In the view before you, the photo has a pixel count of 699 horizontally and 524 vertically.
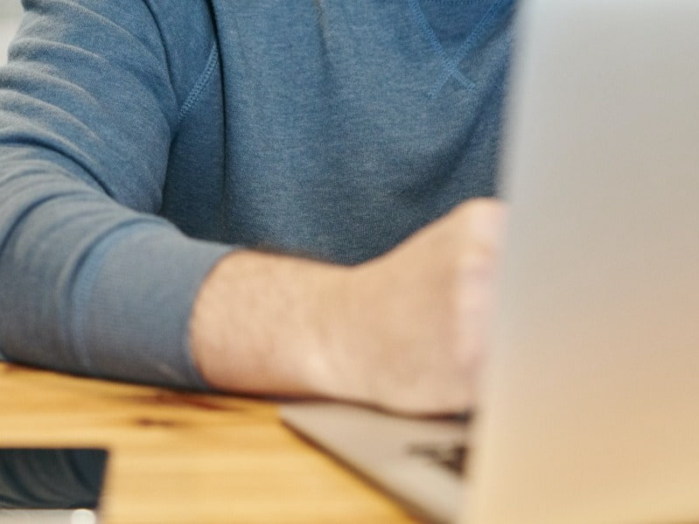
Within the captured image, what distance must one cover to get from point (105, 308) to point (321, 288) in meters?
0.11

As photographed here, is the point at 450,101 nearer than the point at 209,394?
No

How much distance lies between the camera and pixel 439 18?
1066 millimetres

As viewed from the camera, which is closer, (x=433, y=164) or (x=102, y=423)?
(x=102, y=423)

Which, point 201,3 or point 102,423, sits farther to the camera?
point 201,3

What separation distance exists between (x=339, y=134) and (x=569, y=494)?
642 mm

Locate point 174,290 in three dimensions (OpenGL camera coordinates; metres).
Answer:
(-0.08, -0.01, -0.67)

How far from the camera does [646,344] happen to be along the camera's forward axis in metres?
0.43

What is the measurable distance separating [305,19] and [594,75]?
2.19 ft

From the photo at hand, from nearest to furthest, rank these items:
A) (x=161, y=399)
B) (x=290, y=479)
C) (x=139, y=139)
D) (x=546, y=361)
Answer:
(x=546, y=361) → (x=290, y=479) → (x=161, y=399) → (x=139, y=139)

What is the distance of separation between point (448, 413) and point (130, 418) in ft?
0.47

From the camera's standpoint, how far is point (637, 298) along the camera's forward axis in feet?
1.38

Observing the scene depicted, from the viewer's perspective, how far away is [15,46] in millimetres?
914

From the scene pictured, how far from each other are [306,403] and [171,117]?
16.1 inches

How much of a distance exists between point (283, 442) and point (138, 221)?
0.54 feet

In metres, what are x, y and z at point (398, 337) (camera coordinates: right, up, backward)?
(0.02, -0.03, -0.60)

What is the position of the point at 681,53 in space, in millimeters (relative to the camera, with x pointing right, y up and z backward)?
(90, 57, -411)

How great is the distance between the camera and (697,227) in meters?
0.42

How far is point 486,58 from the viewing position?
1.07 m

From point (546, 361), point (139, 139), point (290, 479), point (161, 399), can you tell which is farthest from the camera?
point (139, 139)

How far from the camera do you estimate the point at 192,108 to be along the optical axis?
1.03m

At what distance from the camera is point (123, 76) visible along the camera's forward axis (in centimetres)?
92

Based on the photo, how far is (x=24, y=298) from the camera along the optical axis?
2.32 feet
